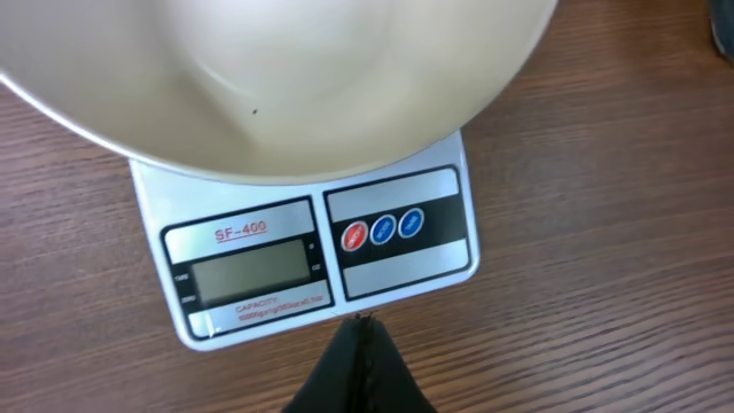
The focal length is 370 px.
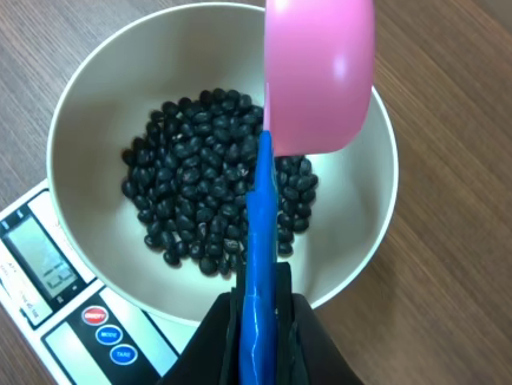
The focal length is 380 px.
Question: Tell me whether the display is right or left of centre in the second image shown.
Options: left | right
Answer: left

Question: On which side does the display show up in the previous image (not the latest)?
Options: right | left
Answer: left

